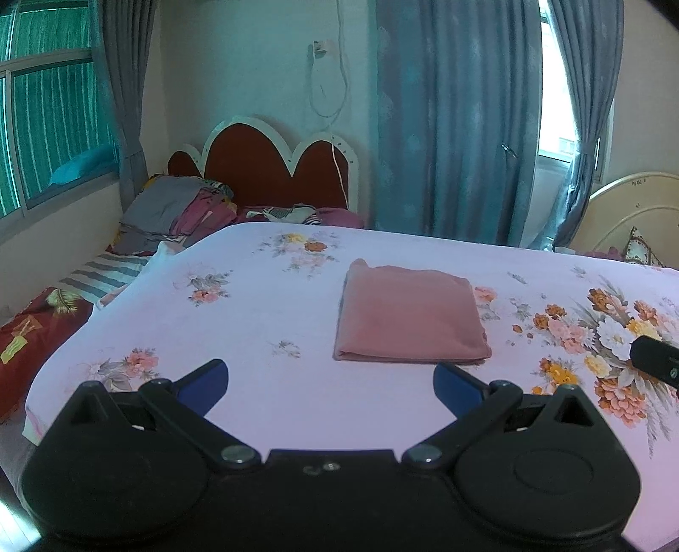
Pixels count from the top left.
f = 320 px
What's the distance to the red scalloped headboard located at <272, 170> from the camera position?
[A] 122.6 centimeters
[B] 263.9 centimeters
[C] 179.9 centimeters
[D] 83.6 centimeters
C
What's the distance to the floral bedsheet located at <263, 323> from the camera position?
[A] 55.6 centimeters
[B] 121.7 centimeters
A
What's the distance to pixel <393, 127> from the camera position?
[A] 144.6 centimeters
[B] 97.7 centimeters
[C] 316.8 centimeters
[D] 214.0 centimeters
A
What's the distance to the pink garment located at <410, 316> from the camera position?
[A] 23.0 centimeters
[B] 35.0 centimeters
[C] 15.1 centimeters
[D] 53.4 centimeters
D
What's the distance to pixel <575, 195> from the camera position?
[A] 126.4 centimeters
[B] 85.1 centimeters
A
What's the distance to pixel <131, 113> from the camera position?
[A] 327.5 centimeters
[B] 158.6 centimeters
B
